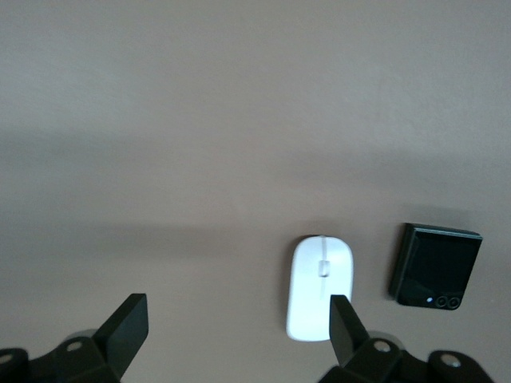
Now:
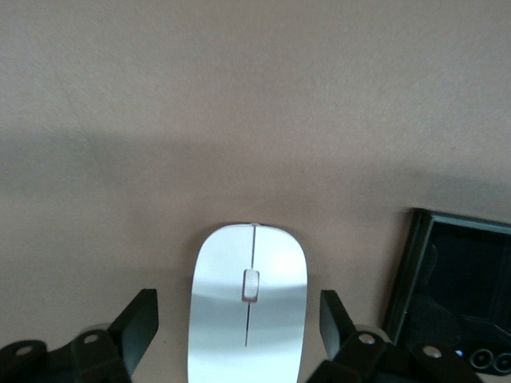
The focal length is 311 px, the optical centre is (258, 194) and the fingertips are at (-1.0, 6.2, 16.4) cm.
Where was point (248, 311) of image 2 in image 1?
[322, 282]
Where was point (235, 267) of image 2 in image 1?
[314, 259]
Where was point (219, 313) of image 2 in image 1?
[306, 284]
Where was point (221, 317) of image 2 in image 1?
[307, 284]
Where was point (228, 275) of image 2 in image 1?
[311, 263]
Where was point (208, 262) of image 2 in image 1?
[300, 256]
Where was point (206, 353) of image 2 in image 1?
[300, 304]
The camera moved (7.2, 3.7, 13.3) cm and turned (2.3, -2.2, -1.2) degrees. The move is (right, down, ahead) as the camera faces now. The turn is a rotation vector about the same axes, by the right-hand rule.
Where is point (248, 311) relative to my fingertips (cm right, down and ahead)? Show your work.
Match in image 1: (322, 282)
Lens distortion: small
With the camera's turn undone = (322, 282) rotated by (-2.3, 2.2, 1.2) degrees = (333, 298)
Shift in x = 333 - 248 = 85 px
Pixels from centre = 333 - 258 = 75 px
Depth = (focal length × move right - pixels from centre × move ahead) / shift = (311 × 7.2 - 75 × 13.3) / 85 = (2239.2 - 997.5) / 85 = 1241.7 / 85 = 14.6 cm
Right of the camera = (x - centre x) × depth / focal length = (248 - 258) × 14.6 / 311 = -0.5 cm
Down from the camera = (y - centre y) × depth / focal length = (311 - 194) × 14.6 / 311 = 5.5 cm
From the fingertips = (right, down, depth) - fingertips = (-0.5, 5.5, 14.6) - (-1.0, 6.2, 16.4) = (0.5, -0.7, -1.8) cm
Would closing now pinch that exact spot? yes
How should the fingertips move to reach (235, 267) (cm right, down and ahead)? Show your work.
Match in image 1: (314, 259)
Lens distortion: small
With the camera's turn undone = (314, 259) rotated by (-2.3, 2.2, 1.2) degrees = (325, 274)
Shift in x = 325 - 235 = 90 px
Pixels from centre = 325 - 258 = 67 px
Depth = (focal length × move right - pixels from centre × move ahead) / shift = (311 × 7.2 - 67 × 13.3) / 90 = (2239.2 - 891.1) / 90 = 1348.1 / 90 = 15.0 cm
Right of the camera = (x - centre x) × depth / focal length = (235 - 258) × 15.0 / 311 = -1.1 cm
Down from the camera = (y - centre y) × depth / focal length = (267 - 194) × 15.0 / 311 = 3.5 cm
From the fingertips = (right, down, depth) - fingertips = (-1.1, 3.5, 15.0) - (-1.0, 6.2, 16.4) = (-0.1, -2.7, -1.4) cm
Would closing now pinch that exact spot? no
